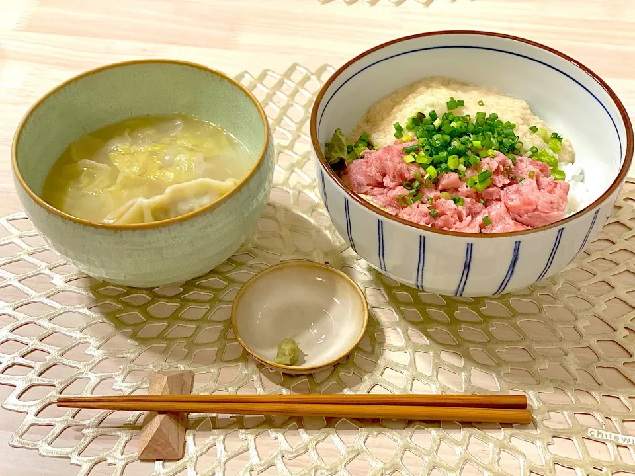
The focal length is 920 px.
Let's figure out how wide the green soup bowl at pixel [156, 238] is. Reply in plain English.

For the green soup bowl at pixel [156, 238], the width is 5.3 in.

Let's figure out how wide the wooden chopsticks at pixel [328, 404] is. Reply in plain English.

For the wooden chopsticks at pixel [328, 404], the width is 0.4 in.

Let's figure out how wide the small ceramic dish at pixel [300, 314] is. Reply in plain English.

For the small ceramic dish at pixel [300, 314], the width is 2.8 in.

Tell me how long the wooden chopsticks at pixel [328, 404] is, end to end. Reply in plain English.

Tip to tip, the wooden chopsticks at pixel [328, 404] measures about 8.7 in.

